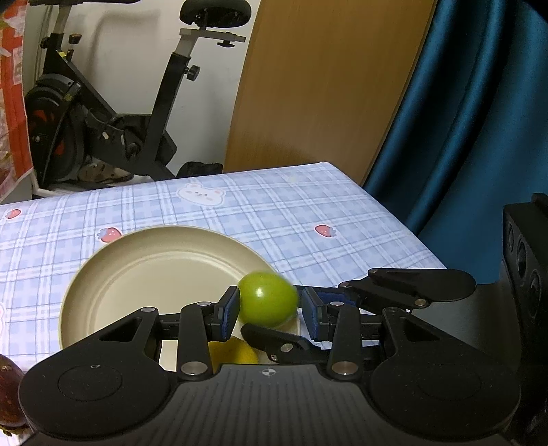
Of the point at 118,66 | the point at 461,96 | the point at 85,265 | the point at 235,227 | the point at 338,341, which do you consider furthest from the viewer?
the point at 118,66

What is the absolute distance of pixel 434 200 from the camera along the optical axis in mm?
433

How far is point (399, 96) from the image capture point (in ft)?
1.351

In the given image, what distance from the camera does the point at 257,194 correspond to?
366 mm

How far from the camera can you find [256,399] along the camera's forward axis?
4.7cm

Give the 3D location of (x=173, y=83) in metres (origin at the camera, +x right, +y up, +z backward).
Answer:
(-0.300, 0.468, -0.673)

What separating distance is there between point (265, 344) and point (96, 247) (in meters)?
0.211

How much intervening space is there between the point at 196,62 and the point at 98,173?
2.210 feet

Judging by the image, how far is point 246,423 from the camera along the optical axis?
40 millimetres

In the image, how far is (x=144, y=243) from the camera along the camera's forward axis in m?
0.226

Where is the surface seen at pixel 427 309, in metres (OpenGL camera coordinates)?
(0.091, -0.045, -0.121)

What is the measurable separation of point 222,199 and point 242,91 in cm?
23.6

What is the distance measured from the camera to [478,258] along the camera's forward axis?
0.328 metres

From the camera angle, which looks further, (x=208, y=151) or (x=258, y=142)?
(x=208, y=151)

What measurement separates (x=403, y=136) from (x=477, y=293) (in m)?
0.442

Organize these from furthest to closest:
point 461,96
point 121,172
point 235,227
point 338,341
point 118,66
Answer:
point 121,172 > point 118,66 > point 461,96 > point 235,227 > point 338,341

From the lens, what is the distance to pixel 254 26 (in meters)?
0.345

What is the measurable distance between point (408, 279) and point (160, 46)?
1.167m

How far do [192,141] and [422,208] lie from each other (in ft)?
3.259

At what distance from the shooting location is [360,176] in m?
0.543

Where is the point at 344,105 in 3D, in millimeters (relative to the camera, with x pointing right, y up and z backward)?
(146, 242, -438)

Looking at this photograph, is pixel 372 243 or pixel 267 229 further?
pixel 372 243

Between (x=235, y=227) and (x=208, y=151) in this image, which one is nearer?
(x=235, y=227)
